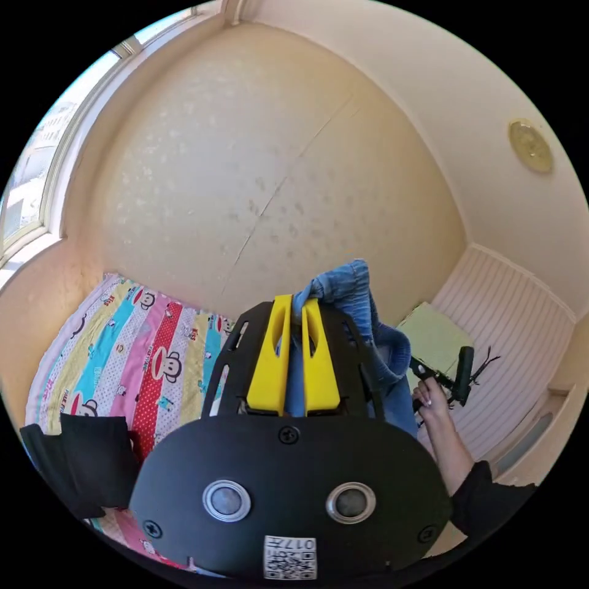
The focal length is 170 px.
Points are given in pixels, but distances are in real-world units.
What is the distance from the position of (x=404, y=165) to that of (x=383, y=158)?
24.1 centimetres

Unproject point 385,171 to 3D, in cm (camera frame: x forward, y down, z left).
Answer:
(103.4, -101.7, -69.2)

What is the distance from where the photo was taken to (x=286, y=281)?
1.317 meters

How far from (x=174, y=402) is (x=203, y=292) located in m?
0.785

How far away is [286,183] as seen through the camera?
0.948m

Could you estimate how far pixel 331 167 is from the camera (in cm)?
95.1

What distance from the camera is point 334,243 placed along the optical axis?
4.135 feet

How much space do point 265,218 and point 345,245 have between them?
649 mm

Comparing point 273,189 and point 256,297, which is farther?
point 256,297

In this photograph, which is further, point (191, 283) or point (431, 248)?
point (431, 248)

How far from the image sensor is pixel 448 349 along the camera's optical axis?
4.996ft

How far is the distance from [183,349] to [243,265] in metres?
0.674

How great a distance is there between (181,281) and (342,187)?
1324 millimetres

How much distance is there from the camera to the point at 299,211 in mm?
1064

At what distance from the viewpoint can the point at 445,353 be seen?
153.5cm

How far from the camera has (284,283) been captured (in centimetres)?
132.0

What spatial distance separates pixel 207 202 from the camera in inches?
34.23

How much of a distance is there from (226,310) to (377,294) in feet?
4.798

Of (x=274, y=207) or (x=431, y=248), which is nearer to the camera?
(x=274, y=207)

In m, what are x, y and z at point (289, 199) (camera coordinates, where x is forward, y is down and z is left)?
(1.007, -0.649, 0.053)

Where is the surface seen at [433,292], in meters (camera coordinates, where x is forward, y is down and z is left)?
(2.040, -0.105, -1.952)
